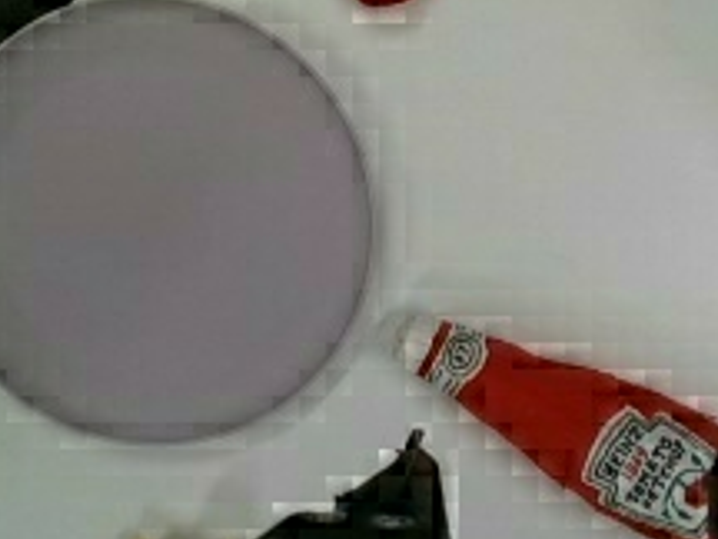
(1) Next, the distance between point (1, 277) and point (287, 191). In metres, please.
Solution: about 0.17 metres
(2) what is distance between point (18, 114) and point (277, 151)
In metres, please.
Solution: about 0.15 metres
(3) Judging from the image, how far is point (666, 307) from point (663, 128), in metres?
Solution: about 0.11 metres
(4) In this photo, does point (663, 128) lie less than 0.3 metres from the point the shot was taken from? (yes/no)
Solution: no
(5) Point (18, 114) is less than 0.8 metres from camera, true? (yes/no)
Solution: yes
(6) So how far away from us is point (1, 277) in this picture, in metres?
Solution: about 0.58 metres
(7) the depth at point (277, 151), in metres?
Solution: about 0.59 metres
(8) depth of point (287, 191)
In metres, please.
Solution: about 0.59 metres
